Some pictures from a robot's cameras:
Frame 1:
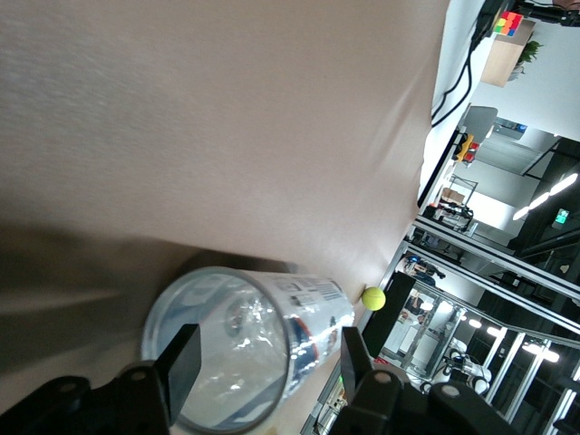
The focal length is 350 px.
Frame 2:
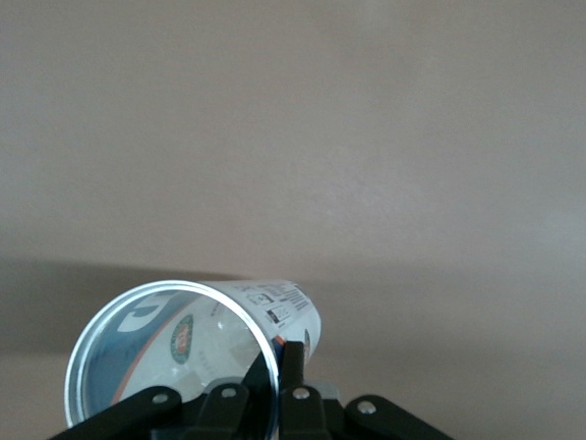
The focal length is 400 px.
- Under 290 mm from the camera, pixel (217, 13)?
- Nope
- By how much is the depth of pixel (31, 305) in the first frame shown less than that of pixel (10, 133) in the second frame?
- 212 mm
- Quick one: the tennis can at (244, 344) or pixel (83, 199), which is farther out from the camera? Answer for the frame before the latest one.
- The tennis can at (244, 344)
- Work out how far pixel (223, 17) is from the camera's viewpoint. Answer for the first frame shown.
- 127 mm
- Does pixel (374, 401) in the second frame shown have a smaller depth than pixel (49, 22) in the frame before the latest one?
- Nope
